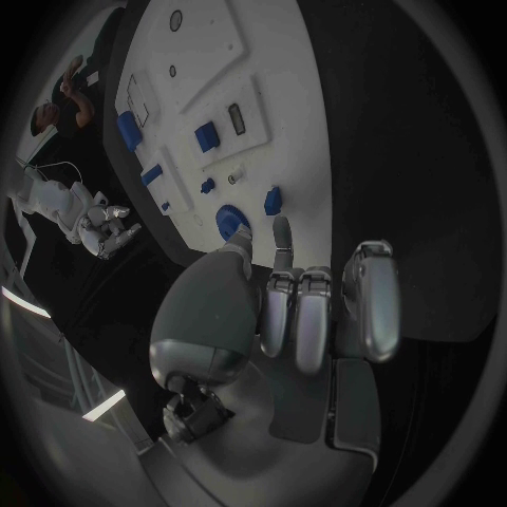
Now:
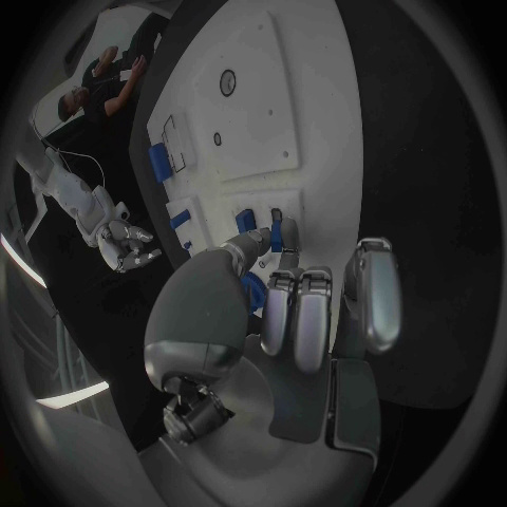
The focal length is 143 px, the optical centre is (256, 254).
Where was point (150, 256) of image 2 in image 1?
[130, 232]
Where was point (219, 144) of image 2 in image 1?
[174, 74]
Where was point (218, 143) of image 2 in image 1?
[173, 74]
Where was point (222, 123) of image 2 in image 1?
[175, 55]
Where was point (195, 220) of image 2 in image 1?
[167, 171]
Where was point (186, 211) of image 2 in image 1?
[157, 166]
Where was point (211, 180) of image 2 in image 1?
[174, 117]
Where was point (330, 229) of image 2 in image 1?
[291, 103]
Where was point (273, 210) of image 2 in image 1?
[229, 108]
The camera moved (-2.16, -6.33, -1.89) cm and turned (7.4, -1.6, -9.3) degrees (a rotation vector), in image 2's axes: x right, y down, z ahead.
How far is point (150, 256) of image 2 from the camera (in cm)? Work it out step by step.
Match in image 1: (130, 232)
Lens distortion: too large to triangulate
Depth by eye ≈ 28.8 cm
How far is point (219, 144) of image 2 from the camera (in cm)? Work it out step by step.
Match in image 1: (174, 74)
Lens distortion: too large to triangulate
Depth by eye ≈ 14.0 cm
